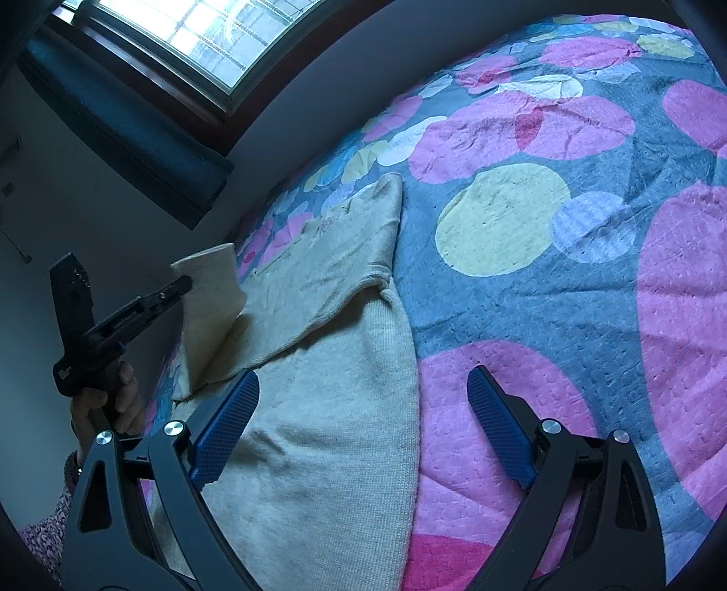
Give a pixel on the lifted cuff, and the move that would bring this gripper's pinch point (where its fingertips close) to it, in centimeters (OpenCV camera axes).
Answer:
(209, 291), offset (-17.1, -4.3, 14.9)

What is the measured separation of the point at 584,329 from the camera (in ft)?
0.272

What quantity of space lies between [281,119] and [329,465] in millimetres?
811

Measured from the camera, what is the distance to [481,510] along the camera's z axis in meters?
0.068

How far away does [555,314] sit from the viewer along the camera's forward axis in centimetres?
9.7

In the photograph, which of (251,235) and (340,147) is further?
(251,235)

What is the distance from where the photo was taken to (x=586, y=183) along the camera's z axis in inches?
4.41

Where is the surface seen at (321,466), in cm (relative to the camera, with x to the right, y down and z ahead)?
(-2.2, 8.8, 12.6)

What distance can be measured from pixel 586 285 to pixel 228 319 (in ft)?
1.143

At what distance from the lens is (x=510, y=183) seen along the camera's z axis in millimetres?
160

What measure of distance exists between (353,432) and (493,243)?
0.126 metres

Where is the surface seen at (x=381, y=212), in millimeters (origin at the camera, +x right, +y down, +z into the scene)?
(16, -75, 243)

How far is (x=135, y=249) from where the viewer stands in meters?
0.978

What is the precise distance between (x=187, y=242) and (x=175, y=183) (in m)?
0.392

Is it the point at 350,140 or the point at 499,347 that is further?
the point at 350,140

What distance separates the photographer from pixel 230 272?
0.950 ft

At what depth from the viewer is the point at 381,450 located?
112mm
